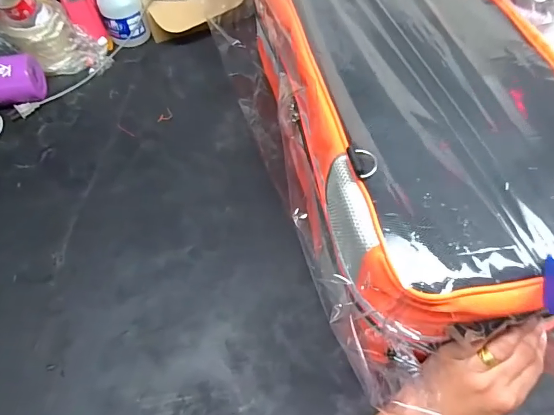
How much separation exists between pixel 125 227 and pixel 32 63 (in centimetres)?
36.0

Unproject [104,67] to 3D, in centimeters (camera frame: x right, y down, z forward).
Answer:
(-33.4, -27.4, 75.7)

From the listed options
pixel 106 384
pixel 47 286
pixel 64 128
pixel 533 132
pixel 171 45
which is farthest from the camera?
pixel 171 45

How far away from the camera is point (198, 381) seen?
0.47 meters

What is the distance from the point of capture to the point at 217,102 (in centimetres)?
70.2

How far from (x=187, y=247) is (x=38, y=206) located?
0.773 ft

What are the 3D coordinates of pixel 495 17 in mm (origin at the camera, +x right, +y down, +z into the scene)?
(270, -236, 469)

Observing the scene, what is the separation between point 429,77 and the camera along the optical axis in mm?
397

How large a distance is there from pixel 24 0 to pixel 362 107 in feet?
1.98

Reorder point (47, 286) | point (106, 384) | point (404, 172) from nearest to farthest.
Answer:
point (404, 172), point (106, 384), point (47, 286)

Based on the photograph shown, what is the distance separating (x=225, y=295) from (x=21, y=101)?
50.5cm

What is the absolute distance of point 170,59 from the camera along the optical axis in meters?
0.77

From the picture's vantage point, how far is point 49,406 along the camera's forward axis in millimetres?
456

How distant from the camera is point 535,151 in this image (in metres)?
0.35

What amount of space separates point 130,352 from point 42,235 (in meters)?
0.23

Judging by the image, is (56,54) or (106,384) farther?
(56,54)

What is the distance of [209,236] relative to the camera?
0.57 meters

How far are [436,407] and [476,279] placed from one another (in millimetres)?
144

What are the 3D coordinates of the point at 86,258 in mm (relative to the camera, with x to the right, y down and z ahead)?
(-264, 69, 553)

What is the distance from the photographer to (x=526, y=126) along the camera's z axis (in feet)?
1.22

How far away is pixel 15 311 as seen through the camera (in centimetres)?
50.9

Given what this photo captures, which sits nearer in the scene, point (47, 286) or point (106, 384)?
point (106, 384)

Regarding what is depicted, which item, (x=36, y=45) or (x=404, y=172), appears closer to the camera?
(x=404, y=172)
